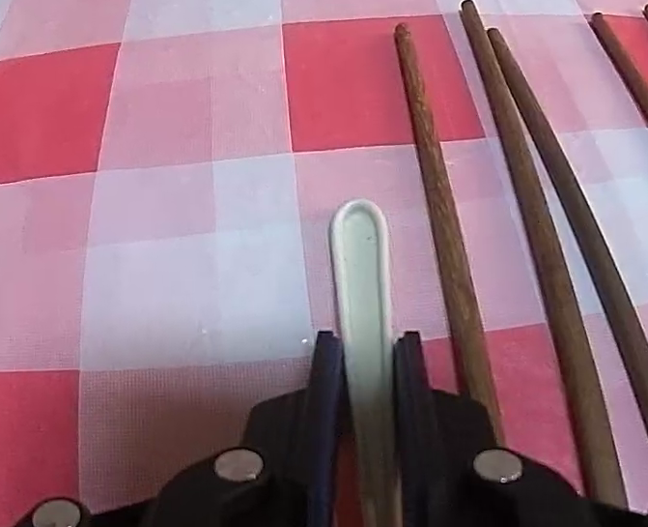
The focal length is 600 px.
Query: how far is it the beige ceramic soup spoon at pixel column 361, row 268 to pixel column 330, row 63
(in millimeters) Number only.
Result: 73
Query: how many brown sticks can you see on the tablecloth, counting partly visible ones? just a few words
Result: Four brown sticks
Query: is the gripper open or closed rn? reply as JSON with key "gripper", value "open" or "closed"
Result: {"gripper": "closed"}
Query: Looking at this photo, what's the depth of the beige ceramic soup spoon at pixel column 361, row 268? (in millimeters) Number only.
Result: 146
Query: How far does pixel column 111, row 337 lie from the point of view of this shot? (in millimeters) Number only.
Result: 137
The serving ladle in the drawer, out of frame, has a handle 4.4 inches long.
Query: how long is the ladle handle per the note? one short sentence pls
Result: The ladle handle is 4.4 inches long.
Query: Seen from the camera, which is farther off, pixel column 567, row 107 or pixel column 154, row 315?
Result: pixel column 567, row 107
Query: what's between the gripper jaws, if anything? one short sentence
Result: A pale, whitish-green handle with a rounded end is between the jaws.
